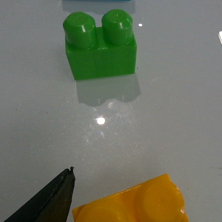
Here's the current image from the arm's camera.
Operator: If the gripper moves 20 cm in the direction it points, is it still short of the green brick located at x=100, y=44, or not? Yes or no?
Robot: no
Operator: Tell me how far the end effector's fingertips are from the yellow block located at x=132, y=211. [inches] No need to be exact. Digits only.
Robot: 1
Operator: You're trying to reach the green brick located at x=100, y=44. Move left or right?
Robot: left
